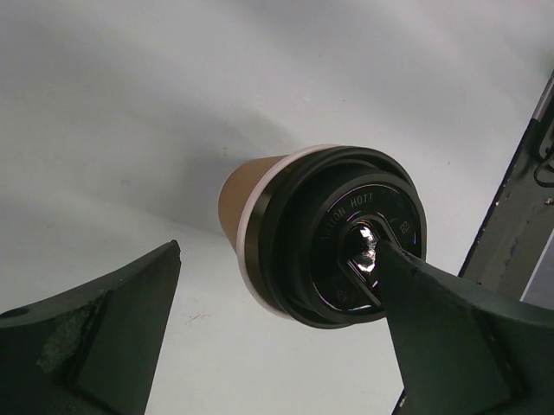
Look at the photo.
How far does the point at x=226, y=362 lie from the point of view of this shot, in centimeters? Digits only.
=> 26.1
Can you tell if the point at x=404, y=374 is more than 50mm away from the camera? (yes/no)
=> Yes.
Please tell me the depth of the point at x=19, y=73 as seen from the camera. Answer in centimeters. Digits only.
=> 17.6
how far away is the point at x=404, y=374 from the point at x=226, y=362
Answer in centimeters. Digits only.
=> 17.9
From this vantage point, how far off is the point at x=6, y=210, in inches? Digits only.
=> 7.3
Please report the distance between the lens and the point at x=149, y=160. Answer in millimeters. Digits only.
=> 211
